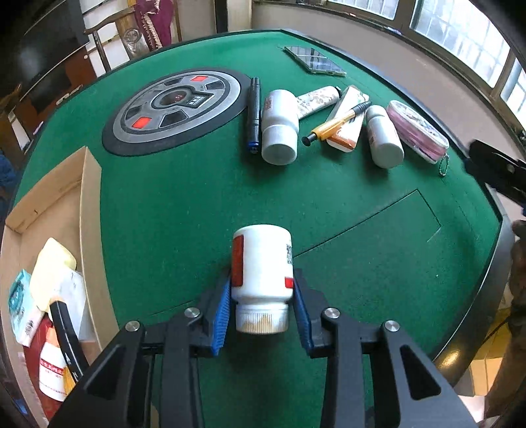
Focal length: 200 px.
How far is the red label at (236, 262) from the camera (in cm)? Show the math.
Physical span ≈ 2.7 cm
Edge pixels: (236, 286), (238, 236)
Apparent span = √((238 - 236)² + (286 - 236)²) = 50 px
Depth = focal length × physical span / apparent span = 200 × 2.7 / 50 = 10.8 cm
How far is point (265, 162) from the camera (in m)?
0.171
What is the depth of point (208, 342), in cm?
6.5
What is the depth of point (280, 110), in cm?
15.7
